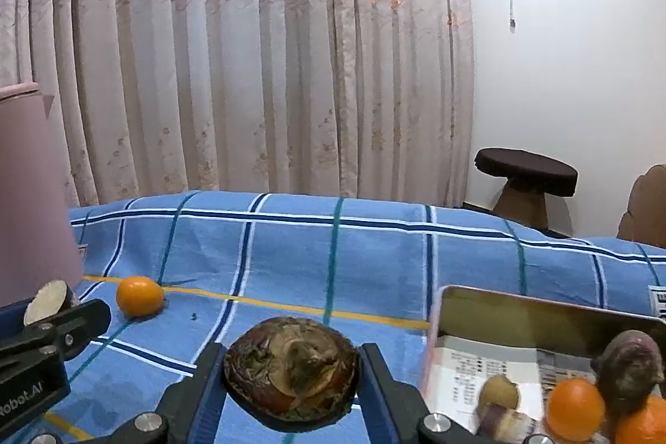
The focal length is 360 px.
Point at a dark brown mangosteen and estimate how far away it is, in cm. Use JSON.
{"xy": [291, 372], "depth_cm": 10.4}
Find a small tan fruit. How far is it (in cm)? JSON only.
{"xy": [498, 393], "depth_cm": 16.5}
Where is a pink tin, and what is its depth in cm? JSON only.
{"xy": [557, 319], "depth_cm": 19.7}
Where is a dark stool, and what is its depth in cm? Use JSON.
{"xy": [525, 183], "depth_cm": 156.6}
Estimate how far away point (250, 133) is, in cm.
113.4
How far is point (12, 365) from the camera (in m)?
0.094
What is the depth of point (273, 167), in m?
1.250
